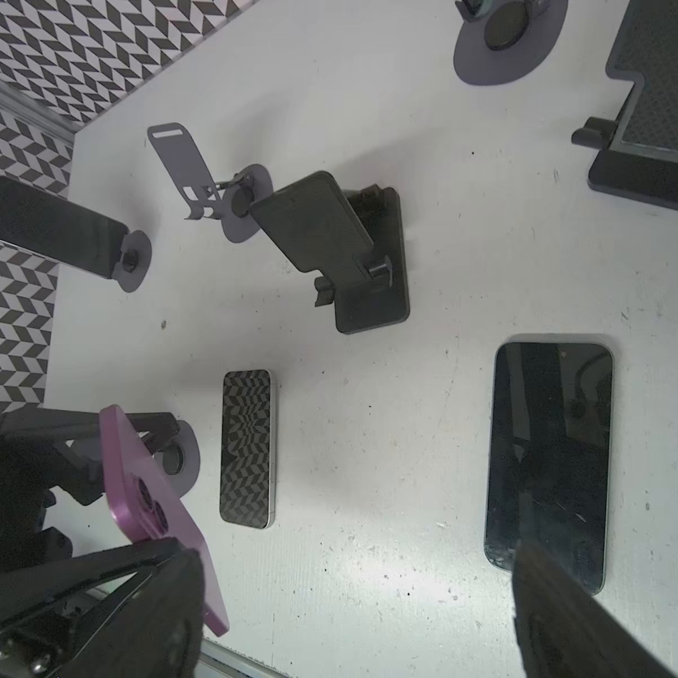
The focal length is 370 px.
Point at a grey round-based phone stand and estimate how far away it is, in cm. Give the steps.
Location: (504, 62)
Endpoints: (456, 42), (555, 42)
Size in the image = 555 - 456 = 99 px
Actual size ≈ 7.8 cm
Distance from the camera = focal length · actual size / size in the image = 370 · 7.8 / 99 = 29.2 cm
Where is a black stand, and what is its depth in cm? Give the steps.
Location: (334, 229)
Endpoints: (305, 177), (406, 318)
Size in the image = √((406 - 305)² + (318 - 177)²) = 173 px
Actual size ≈ 13.2 cm
Distance from the camera = focal length · actual size / size in the image = 370 · 13.2 / 173 = 28.2 cm
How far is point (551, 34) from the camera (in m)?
0.285
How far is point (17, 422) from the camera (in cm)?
19.1
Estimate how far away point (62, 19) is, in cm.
52.4
